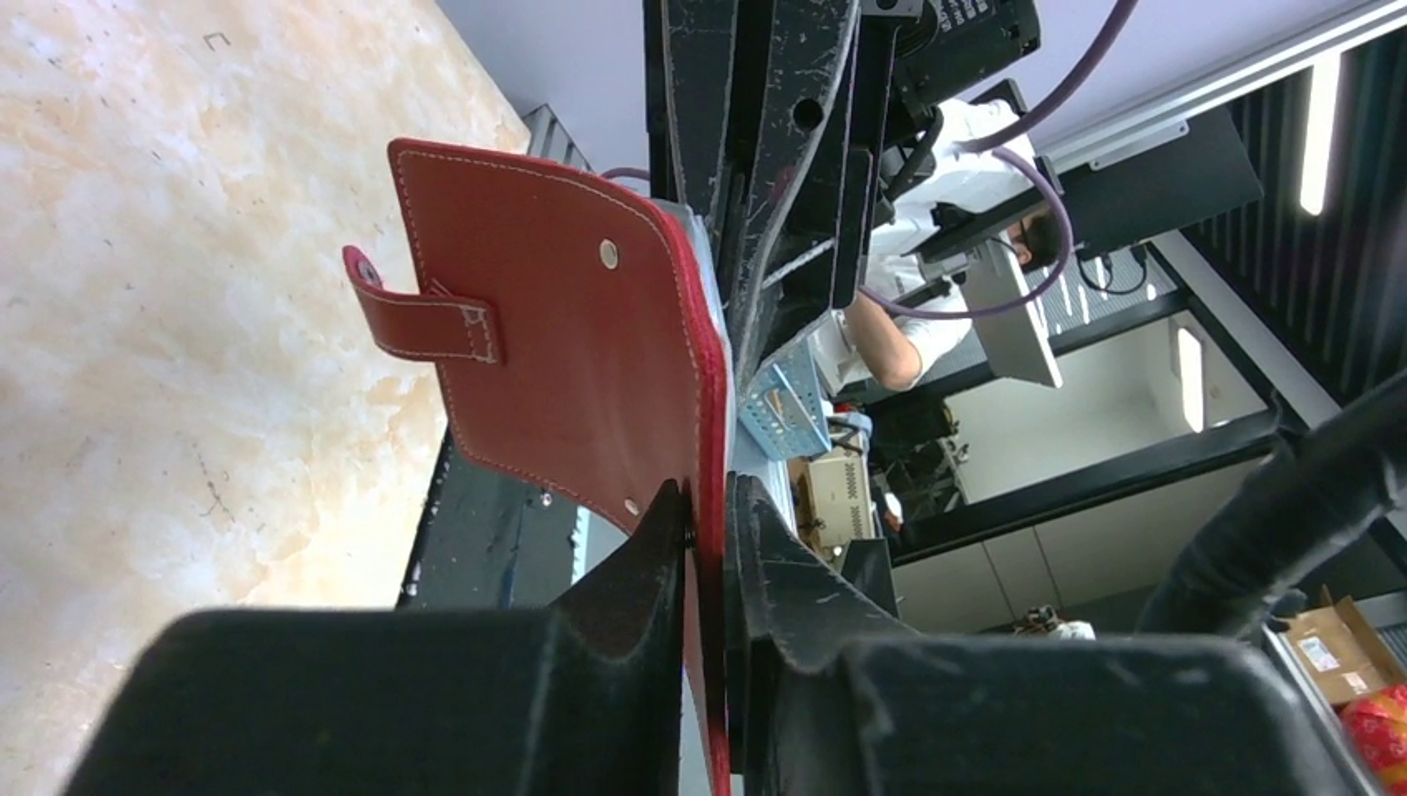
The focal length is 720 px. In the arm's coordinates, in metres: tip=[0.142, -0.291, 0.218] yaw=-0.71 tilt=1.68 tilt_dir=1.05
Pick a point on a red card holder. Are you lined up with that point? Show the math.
Red card holder: pixel (555, 319)
Spot straight below the gripper: (114, 737)
Gap right in the picture ≈ -0.036 m (measured in the arm's xy plane; from this camera angle, the point appears right of the landing spot)
Gap up in the picture ≈ 0.037 m
Picture right, in the arm's axes = (cos(yaw), sin(yaw)) = (cos(-0.71), sin(-0.71)) = (0.758, -0.652)
Picture up, in the arm's axes = (-sin(yaw), cos(yaw)) = (0.652, 0.758)
Move = gap right × picture right + gap up × picture up = -0.036 × (0.758, -0.652) + 0.037 × (0.652, 0.758) = (-0.003, 0.052) m
Target = tip + move = (0.142, -0.291) + (-0.003, 0.052) = (0.139, -0.239) m
Distance to move = √((-0.003)² + 0.052²) = 0.052 m
Lined up (within 0.02 m)? 0.052 ≥ 0.02, so no
